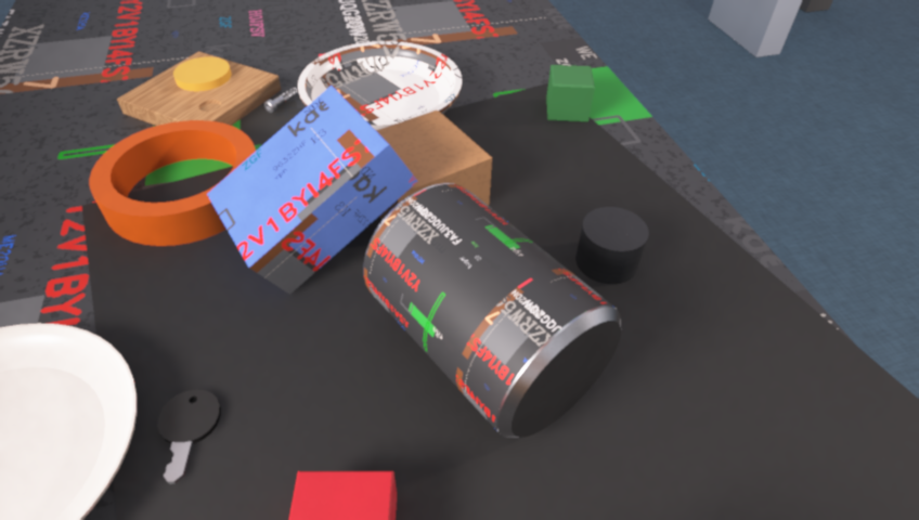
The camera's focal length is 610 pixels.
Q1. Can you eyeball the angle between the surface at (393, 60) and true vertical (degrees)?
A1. 47 degrees

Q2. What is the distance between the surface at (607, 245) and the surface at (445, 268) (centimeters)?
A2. 11 centimetres

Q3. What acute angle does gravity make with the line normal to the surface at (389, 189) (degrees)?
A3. 90 degrees

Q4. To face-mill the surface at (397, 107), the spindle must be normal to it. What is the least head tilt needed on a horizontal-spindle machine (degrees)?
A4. 90 degrees

